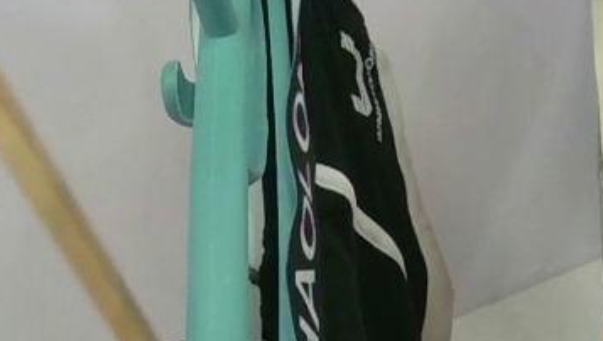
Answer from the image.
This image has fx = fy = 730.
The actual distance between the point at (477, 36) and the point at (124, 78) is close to 28.3 centimeters.
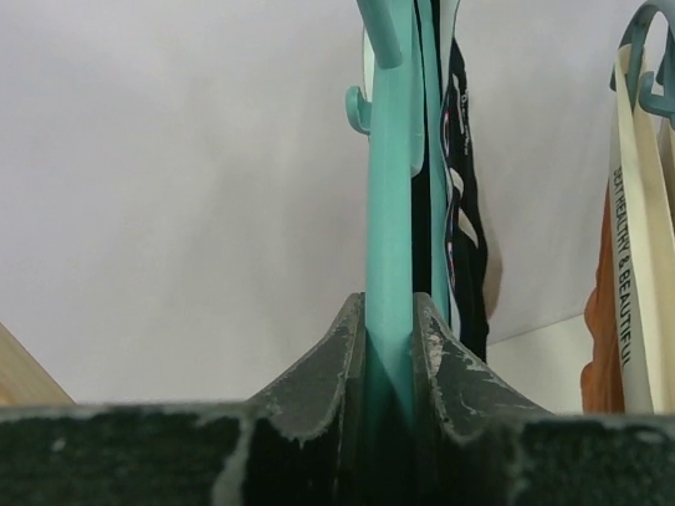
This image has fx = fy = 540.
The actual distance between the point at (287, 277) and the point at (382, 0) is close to 43.5 centimeters.
